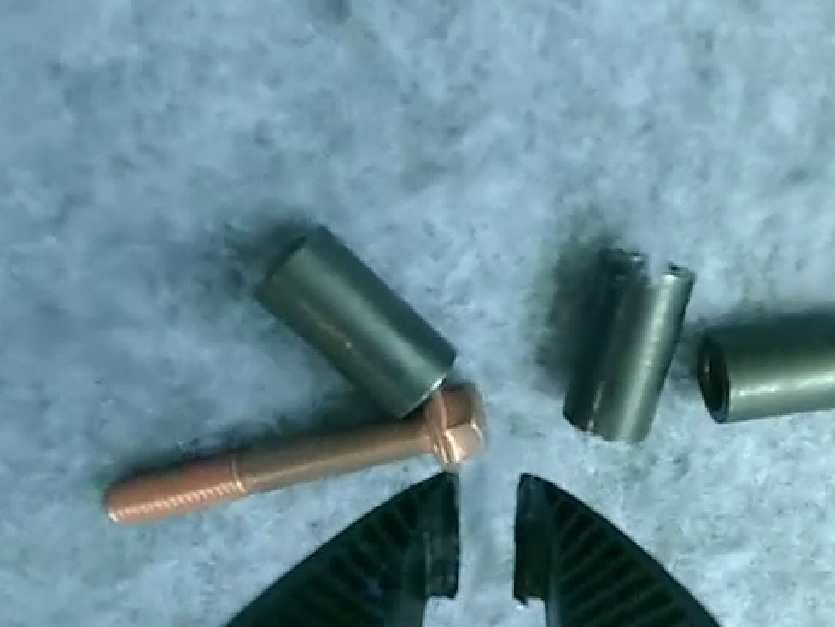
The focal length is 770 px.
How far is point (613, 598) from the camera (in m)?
0.100
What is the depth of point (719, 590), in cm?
18.1
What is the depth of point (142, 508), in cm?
14.8
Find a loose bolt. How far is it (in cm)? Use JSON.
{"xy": [296, 457], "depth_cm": 14.7}
